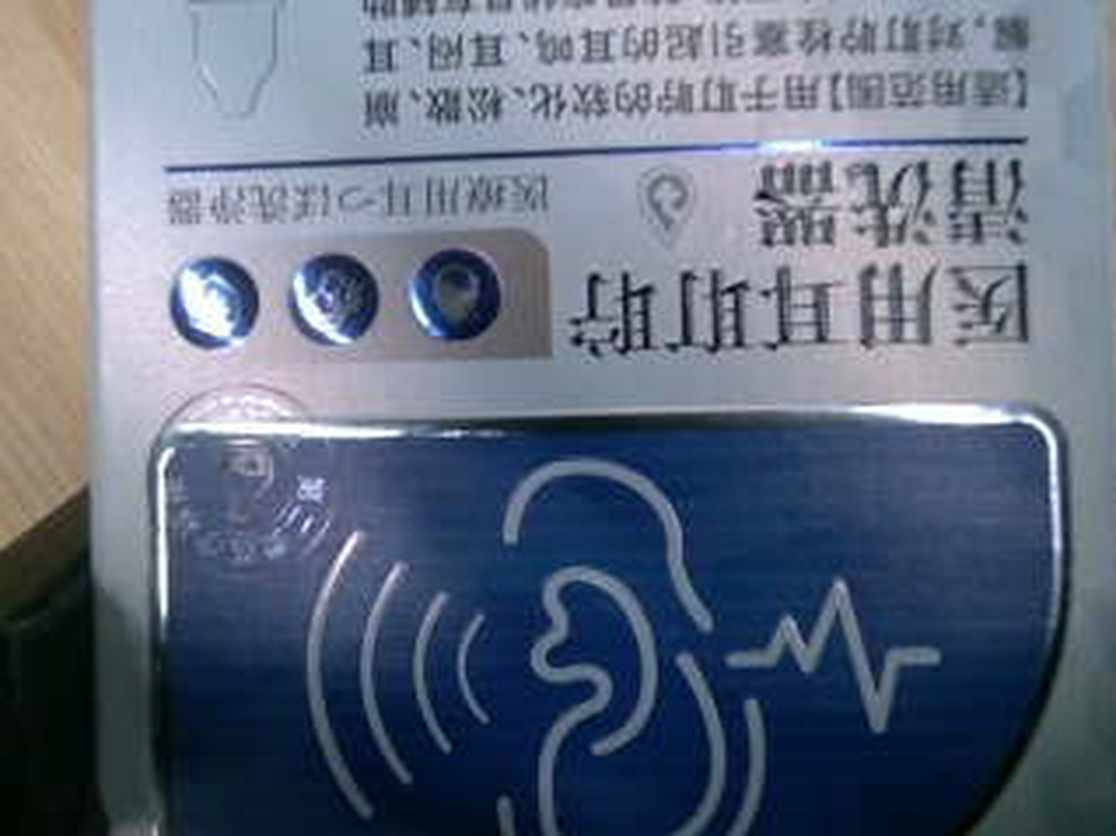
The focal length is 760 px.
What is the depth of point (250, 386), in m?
0.061
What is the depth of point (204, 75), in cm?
6.1
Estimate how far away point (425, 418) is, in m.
0.060
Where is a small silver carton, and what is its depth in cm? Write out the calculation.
Position in the image: (592, 264)
Edges: (92, 419), (1114, 419)
Apparent span = 1114 - 92 = 1022 px
Real span ≈ 8.2 cm
Distance from the camera = focal length * real span / apparent span = 760 * 8.2 / 1022 = 6.1 cm
